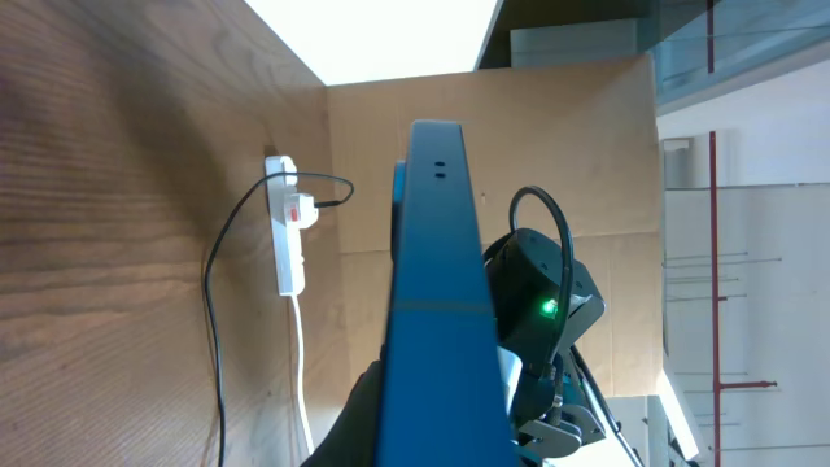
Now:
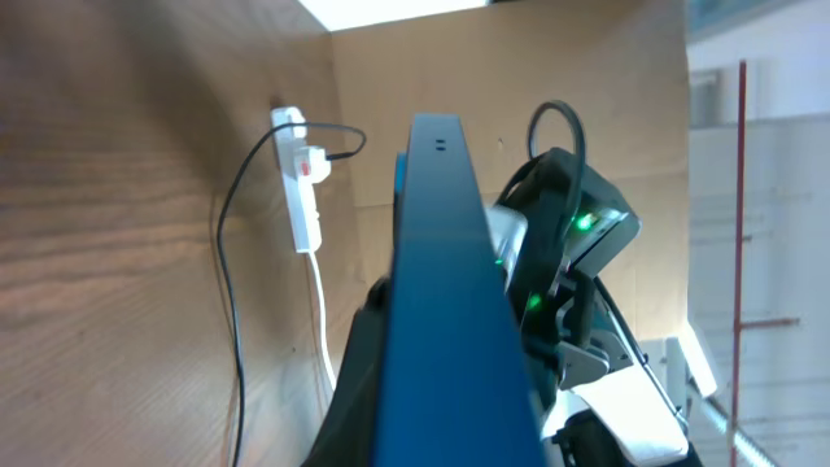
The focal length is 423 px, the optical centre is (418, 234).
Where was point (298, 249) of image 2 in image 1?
[282, 292]
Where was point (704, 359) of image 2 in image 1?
[685, 422]
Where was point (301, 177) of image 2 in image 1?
[289, 222]
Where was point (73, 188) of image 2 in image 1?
[74, 226]
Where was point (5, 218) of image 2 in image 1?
[10, 252]
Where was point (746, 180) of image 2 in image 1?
[720, 242]
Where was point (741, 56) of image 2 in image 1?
[711, 127]
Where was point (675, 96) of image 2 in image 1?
[646, 162]
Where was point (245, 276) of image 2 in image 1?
[227, 317]
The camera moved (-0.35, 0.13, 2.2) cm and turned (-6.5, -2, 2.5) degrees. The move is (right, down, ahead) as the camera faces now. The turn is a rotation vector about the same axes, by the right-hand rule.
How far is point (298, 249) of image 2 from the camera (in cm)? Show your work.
Same point in image 1: (282, 292)
Lens distortion: small
Without the rotation = (282, 292) rotated by (6.5, 2, -2.5) degrees = (301, 249)
Parallax in x = 301 - 298 = 3 px, too small to triangulate
Estimated depth ~ 61.2 cm
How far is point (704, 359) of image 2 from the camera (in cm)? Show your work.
Same point in image 1: (685, 422)
Lens distortion: small
Without the rotation = (685, 422) rotated by (6.5, 2, -2.5) degrees = (701, 359)
Parallax in x = 701 - 704 = -3 px, too small to triangulate
Estimated depth ~ 283.8 cm
